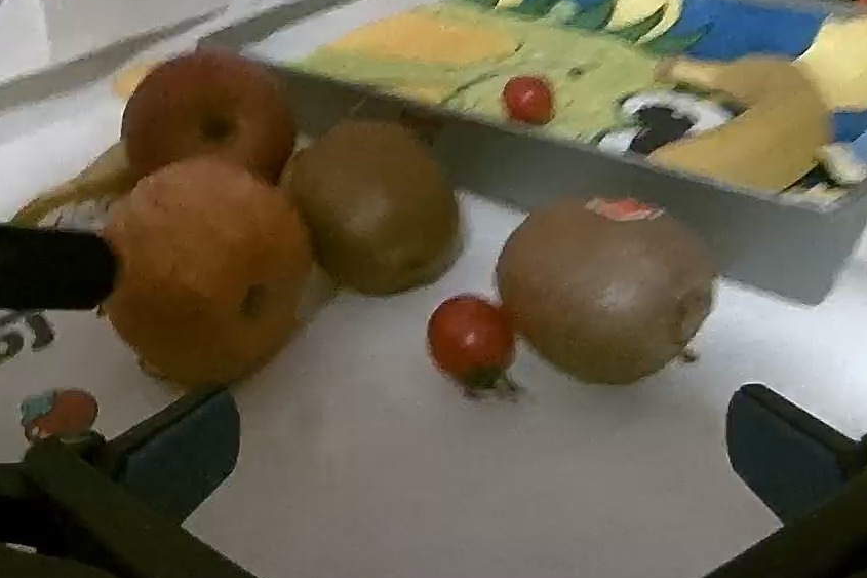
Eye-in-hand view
Give the depth of the cherry tomato @ (469,333) relative to the camera. (in centimetres) Round it. 21
